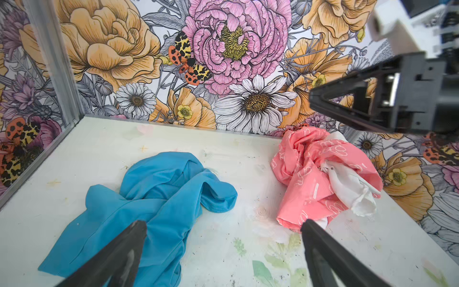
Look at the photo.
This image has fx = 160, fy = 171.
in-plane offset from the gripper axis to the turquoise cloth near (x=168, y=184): left 11.6 cm; down 15.0 cm
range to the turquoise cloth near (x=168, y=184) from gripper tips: 28.1 cm
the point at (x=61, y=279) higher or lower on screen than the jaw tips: lower
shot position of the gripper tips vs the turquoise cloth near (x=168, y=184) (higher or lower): lower
